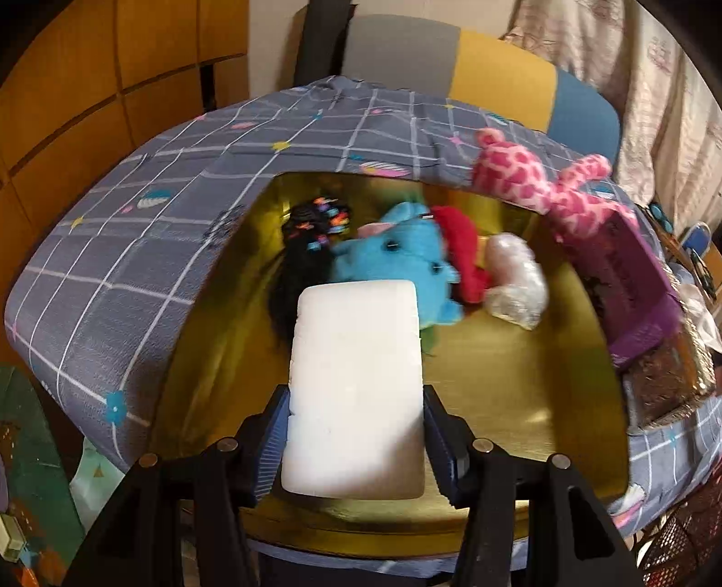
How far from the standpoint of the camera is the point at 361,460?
9.2 cm

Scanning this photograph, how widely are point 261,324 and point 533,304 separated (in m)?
0.207

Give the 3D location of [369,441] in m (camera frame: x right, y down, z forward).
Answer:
(0.004, 0.056, 0.095)

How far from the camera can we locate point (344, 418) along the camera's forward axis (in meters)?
0.101

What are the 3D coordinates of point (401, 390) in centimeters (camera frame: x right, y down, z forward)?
(1.6, 3.8, 10.4)

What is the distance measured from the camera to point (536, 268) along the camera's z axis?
0.202 meters

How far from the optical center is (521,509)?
0.119 m

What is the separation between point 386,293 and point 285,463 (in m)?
0.086

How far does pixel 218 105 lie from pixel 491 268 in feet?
3.737

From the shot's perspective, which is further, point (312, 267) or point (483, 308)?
point (483, 308)

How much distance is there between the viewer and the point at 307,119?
1.647 ft

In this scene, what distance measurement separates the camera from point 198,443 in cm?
13.1

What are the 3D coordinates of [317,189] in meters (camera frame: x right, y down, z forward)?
(-0.041, -0.102, 0.258)

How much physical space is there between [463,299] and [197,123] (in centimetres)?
68.8

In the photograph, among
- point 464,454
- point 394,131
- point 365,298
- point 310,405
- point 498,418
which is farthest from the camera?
point 394,131

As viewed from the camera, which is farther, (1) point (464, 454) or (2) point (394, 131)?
(2) point (394, 131)

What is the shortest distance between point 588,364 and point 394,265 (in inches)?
6.82

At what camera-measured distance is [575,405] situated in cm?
16.2

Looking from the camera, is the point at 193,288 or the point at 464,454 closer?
the point at 464,454

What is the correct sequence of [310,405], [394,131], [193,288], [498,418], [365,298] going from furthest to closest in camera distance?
[394,131]
[193,288]
[498,418]
[365,298]
[310,405]

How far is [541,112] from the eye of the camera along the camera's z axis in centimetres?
68.3

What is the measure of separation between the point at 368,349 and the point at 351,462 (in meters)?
0.047

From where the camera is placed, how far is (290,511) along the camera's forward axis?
4.56 inches
